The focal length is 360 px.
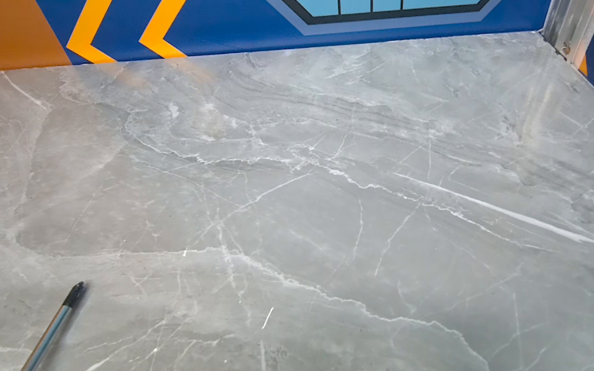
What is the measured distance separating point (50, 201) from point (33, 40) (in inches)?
10.53

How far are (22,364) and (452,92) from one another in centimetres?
34.4

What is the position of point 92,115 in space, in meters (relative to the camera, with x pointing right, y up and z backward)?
(-0.181, 0.060, -0.360)

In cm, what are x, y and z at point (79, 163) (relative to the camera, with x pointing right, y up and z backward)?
(-16.8, 1.6, -31.5)

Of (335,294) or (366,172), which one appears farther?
(366,172)

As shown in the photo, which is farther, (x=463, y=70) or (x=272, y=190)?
(x=463, y=70)

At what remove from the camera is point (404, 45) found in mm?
384

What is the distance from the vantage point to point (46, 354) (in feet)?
0.679

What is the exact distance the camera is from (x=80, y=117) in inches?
14.22

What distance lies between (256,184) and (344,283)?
10.1 cm

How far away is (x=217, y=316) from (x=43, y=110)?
0.288m

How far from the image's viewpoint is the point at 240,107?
34.1 centimetres

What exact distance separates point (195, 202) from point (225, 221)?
31 millimetres

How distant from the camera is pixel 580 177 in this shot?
228 millimetres

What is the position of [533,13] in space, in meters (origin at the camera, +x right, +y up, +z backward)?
(0.289, 0.197, -0.402)

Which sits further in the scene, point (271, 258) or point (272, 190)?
point (272, 190)

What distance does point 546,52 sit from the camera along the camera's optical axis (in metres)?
0.341

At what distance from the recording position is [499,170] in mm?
243

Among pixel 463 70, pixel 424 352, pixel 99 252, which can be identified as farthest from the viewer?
pixel 463 70

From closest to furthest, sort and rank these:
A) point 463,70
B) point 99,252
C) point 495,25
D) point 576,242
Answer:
point 576,242 → point 99,252 → point 463,70 → point 495,25

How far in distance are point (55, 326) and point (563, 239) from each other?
11.46 inches

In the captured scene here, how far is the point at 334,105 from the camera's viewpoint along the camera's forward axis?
1.063 ft

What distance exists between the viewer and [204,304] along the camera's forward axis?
0.693ft
